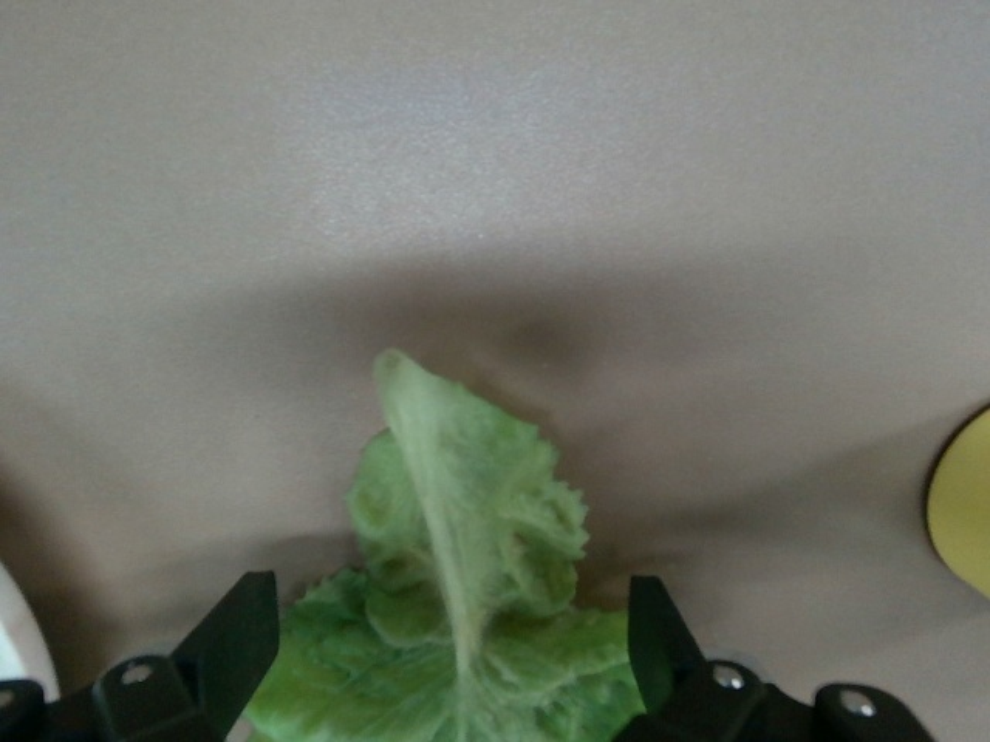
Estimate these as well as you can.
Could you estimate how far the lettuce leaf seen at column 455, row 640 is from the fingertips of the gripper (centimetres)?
About 1.3cm.
